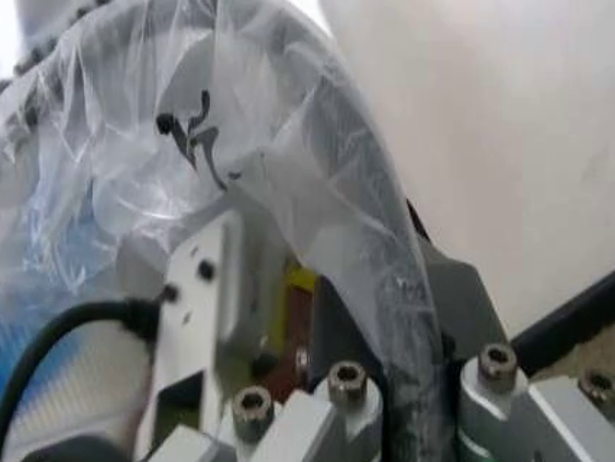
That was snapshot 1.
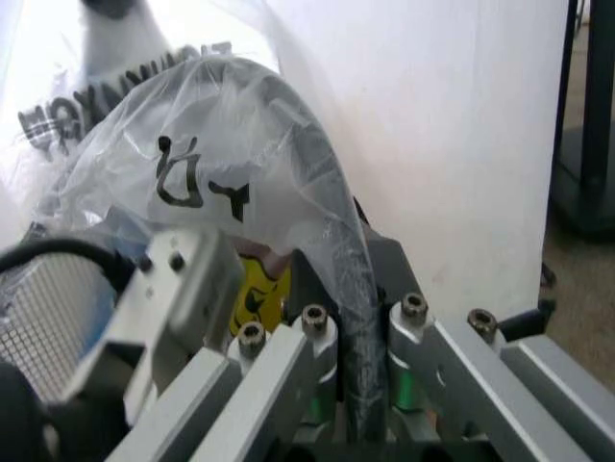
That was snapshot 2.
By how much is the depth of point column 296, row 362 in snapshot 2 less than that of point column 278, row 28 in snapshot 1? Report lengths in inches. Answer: 1.7 inches
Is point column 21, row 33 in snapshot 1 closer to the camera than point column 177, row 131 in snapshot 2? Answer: no
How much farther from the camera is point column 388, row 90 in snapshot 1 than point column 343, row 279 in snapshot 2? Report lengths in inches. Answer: 11.7 inches
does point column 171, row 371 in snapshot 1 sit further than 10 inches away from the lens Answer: no
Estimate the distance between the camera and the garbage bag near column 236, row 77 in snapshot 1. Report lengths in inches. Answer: 4.8 inches
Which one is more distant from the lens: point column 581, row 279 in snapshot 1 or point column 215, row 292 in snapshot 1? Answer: point column 581, row 279 in snapshot 1
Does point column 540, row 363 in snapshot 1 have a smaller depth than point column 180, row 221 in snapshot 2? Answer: no
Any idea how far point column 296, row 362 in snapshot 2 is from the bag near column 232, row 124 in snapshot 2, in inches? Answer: 3.0 inches
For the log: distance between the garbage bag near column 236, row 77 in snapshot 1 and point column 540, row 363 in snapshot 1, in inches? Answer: 19.2 inches
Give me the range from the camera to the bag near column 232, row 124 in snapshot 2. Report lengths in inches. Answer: 4.8 inches
